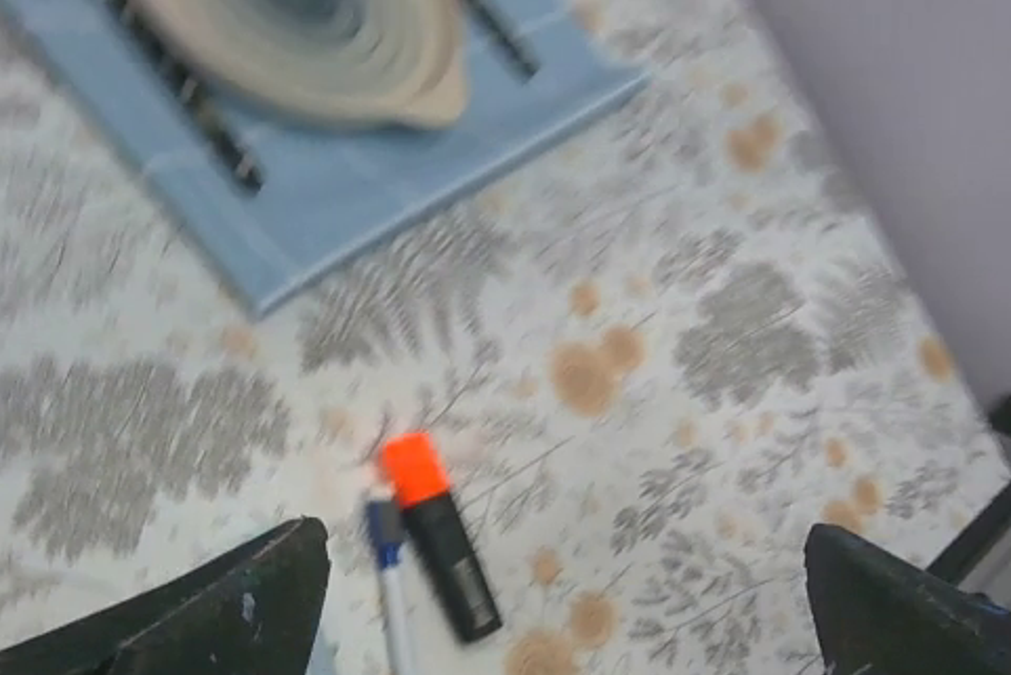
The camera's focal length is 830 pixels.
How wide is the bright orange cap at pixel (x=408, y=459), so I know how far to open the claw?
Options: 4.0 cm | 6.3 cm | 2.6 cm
2.6 cm
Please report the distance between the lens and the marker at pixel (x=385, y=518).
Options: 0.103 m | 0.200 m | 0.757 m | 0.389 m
0.389 m
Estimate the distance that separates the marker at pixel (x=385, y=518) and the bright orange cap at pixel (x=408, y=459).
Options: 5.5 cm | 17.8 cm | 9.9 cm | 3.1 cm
3.1 cm
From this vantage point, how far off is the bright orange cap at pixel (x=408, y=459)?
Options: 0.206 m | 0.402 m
0.402 m
